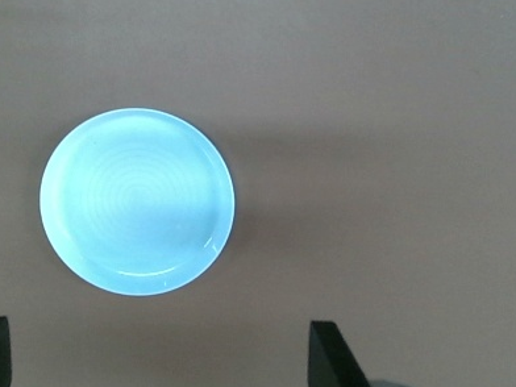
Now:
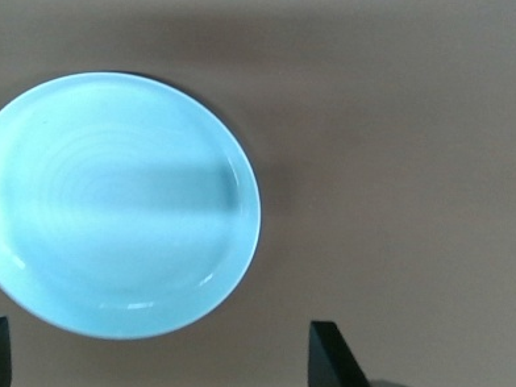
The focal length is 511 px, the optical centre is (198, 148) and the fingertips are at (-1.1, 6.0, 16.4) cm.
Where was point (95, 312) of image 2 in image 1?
[120, 278]
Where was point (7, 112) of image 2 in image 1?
[72, 135]
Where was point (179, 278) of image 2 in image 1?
[180, 253]
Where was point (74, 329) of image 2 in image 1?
[106, 288]
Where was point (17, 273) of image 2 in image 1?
[69, 246]
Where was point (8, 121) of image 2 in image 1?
[72, 141]
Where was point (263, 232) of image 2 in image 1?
[237, 220]
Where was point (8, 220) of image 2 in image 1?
[65, 210]
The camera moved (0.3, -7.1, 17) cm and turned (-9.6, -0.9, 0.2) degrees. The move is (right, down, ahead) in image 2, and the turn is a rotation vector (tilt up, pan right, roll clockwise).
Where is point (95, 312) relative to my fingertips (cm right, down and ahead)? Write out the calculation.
Match in image 1: (120, 278)
Lens distortion: small
Without the rotation = (120, 278) rotated by (9.6, 0.9, -0.2) degrees = (131, 190)
Parallax in y = 190 − 312 = -122 px
Pixels from centre = 190 − 148 = 42 px
Depth = (focal length × move down − pixels from centre × move ahead) / parallax = (511 × (-7.1) − 42 × 17) / (-122) = (-3628.1 − 714) / (-122) = -4342.1 / (-122) = 35.6 cm
Right of the camera = (x − centre x) × depth / focal length = (95 − 198) × 35.6 / 511 = -7.2 cm
Down from the camera = (y − centre y) × depth / focal length = (312 − 148) × 35.6 / 511 = 11.4 cm
From the fingertips = (right, down, depth) − fingertips = (-7.2, 11.4, 35.6) − (-1.1, 6.0, 16.4) = (-6.1, 5.4, 19.2) cm
Would the fingertips close on that exact spot? no
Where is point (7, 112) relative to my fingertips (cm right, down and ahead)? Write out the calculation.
Match in image 1: (72, 135)
Lens distortion: small
Without the rotation = (72, 135) rotated by (9.6, 0.9, -0.2) degrees = (78, 49)
Parallax in x = 78 − 7 = 71 px
Pixels from centre = 78 − 198 = -120 px
Depth = (focal length × move right − pixels from centre × move ahead) / parallax = (511 × 0.3 − (-120) × 17) / 71 = (153.3 − (-2040)) / 71 = 2193.3 / 71 = 30.9 cm
Right of the camera = (x − centre x) × depth / focal length = (7 − 198) × 30.9 / 511 = -11.5 cm
Down from the camera = (y − centre y) × depth / focal length = (112 − 148) × 30.9 / 511 = -2.2 cm
From the fingertips = (right, down, depth) − fingertips = (-11.5, -2.2, 30.9) − (-1.1, 6.0, 16.4) = (-10.4, -8.2, 14.5) cm
Would the fingertips close on that exact spot? no
